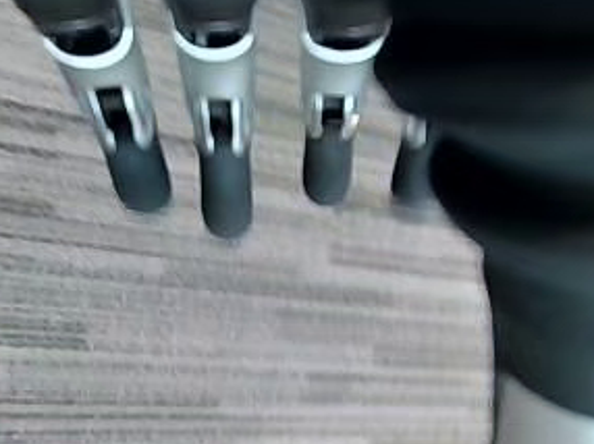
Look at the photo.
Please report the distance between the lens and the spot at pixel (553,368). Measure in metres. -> 0.076 metres
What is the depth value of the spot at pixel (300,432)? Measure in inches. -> 25.6 inches
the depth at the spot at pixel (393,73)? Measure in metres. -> 0.065 metres
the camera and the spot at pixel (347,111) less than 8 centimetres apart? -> No
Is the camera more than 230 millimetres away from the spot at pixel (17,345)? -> Yes
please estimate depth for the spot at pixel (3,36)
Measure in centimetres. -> 63.4 centimetres
